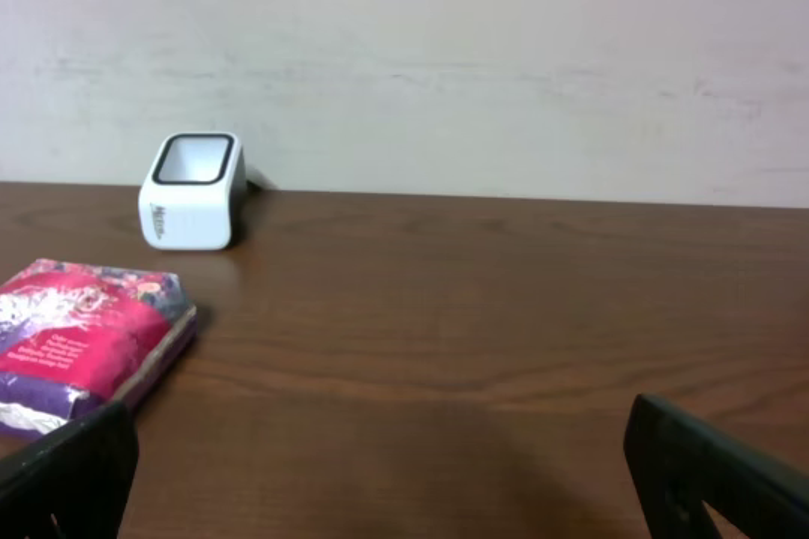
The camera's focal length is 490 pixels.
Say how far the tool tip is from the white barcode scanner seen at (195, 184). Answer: 41.7cm
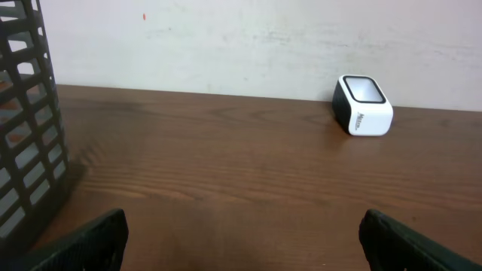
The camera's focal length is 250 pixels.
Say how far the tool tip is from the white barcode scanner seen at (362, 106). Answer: 43.7cm
